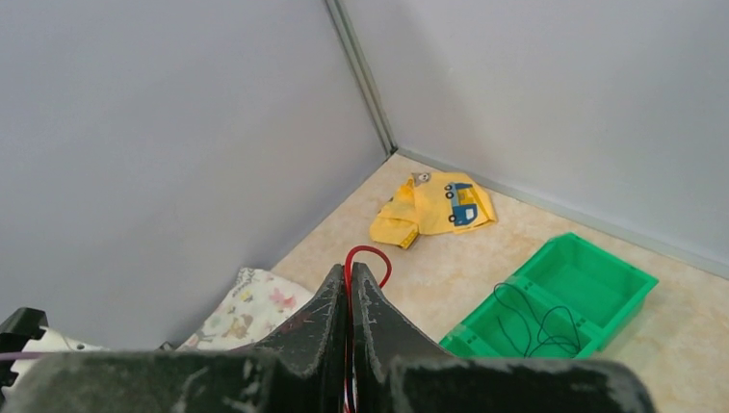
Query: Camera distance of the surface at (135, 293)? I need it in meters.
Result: About 0.83 meters.
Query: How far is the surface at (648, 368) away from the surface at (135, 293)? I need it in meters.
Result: About 0.90 meters.
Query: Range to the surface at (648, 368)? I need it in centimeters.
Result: About 58 centimeters.
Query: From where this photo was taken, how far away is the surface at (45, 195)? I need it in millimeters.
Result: About 674 millimeters.
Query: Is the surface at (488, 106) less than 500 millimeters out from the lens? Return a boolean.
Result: False
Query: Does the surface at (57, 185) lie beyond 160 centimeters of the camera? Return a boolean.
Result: False
